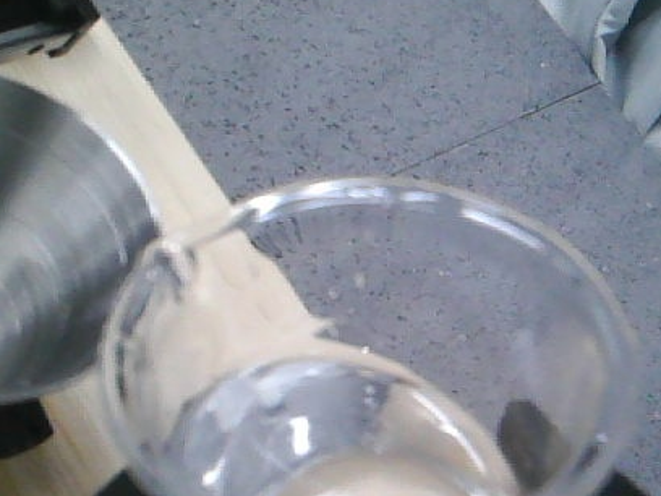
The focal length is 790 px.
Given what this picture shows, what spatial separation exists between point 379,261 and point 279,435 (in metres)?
0.028

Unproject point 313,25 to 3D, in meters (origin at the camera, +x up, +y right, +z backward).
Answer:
(0.105, -0.008, -0.375)

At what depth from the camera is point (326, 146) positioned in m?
0.339

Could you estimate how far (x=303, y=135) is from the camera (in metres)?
0.335

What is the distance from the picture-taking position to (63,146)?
0.115 metres

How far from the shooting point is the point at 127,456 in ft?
0.298

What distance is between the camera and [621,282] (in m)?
0.408

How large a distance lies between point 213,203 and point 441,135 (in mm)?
157

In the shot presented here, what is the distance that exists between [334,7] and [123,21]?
11.8cm

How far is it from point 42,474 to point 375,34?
0.897ft

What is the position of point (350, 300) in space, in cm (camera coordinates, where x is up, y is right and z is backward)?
(-0.7, 0.3, -10.9)

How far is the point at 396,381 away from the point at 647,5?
452 millimetres

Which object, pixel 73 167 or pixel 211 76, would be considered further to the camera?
pixel 211 76

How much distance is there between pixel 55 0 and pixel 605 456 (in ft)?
0.501

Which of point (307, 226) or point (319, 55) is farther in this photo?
point (319, 55)

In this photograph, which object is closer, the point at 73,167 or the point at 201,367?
the point at 201,367

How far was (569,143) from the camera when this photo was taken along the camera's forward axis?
0.448 metres

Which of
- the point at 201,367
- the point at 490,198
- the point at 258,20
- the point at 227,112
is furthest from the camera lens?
the point at 490,198

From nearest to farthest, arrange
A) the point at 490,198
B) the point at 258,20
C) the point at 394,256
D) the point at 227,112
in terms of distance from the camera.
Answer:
the point at 394,256 → the point at 227,112 → the point at 258,20 → the point at 490,198

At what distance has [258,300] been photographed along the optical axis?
0.315 feet

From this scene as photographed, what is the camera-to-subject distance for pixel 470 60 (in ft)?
1.427

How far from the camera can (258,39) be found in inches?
13.77

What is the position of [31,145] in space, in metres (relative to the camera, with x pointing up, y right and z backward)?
(0.014, -0.042, -0.114)
